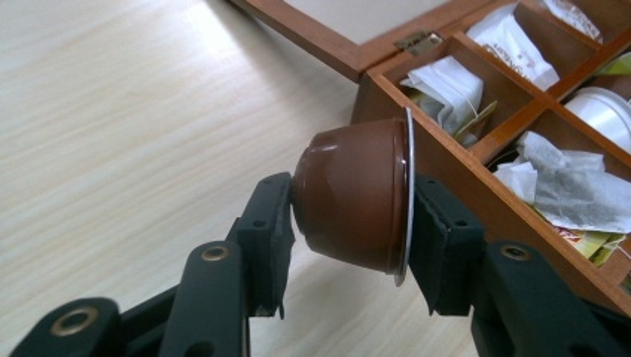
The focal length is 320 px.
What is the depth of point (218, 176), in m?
0.18
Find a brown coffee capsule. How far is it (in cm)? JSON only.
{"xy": [354, 201], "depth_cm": 8.7}
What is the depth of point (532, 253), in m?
0.07
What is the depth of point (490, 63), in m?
0.17
